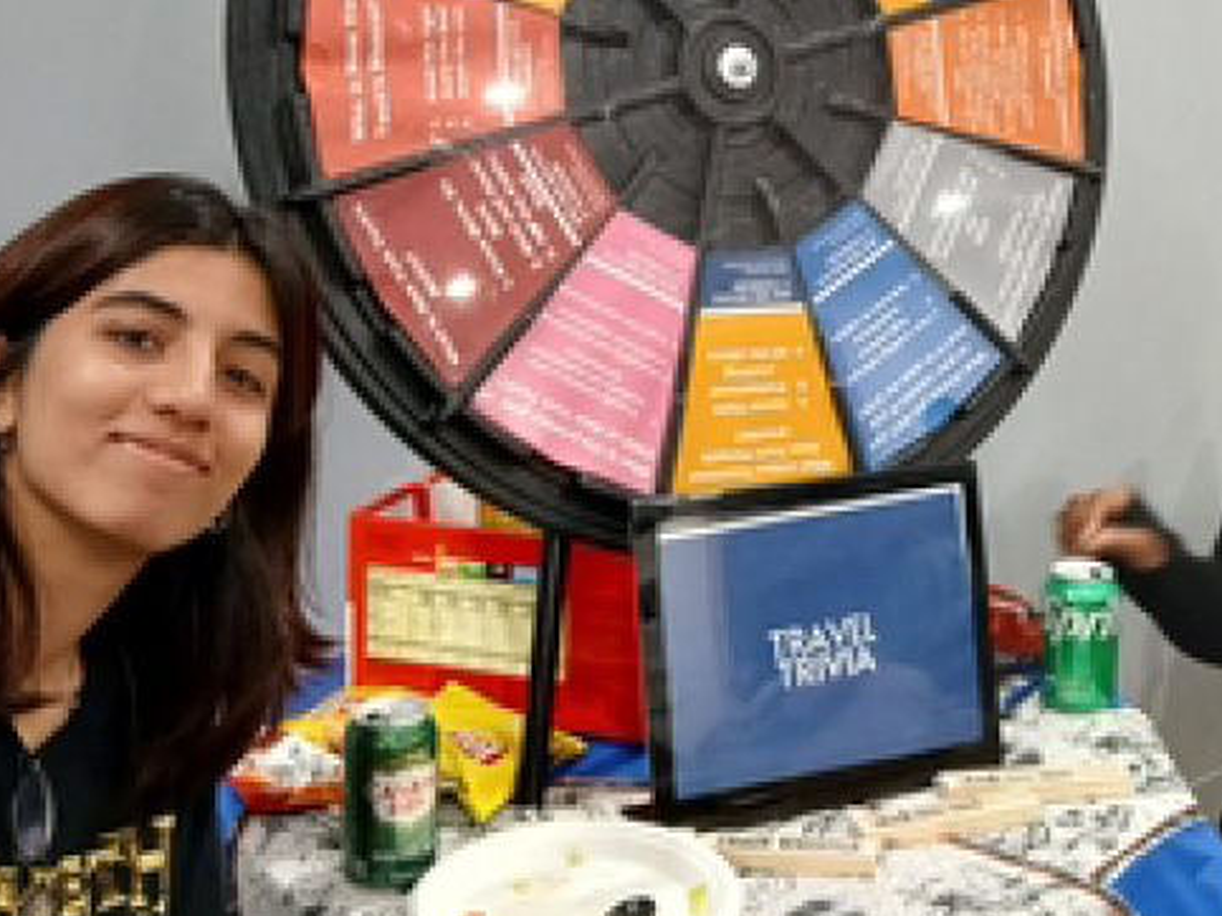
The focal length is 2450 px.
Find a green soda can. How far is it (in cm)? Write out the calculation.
Pixel: (390, 790)
Edges: (388, 884), (393, 697)
Size in pixels = sqrt((393 - 388)^2 + (884 - 697)^2) = 187 px
True size ≈ 12.4 cm
Distance = focal length * true size / size in pixels = 2450 * 12.4 / 187 = 162.5 cm
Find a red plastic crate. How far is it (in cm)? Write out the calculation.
Pixel: (487, 613)
Edges: (345, 560), (641, 676)
Size in pixels = sqrt((641 - 345)^2 + (676 - 560)^2) = 318 px
True size ≈ 23.7 cm
Distance = focal length * true size / size in pixels = 2450 * 23.7 / 318 = 182.6 cm
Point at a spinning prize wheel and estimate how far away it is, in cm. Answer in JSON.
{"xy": [669, 61], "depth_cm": 176.9}
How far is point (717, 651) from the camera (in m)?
1.720
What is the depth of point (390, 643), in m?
1.837
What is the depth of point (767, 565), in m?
1.746
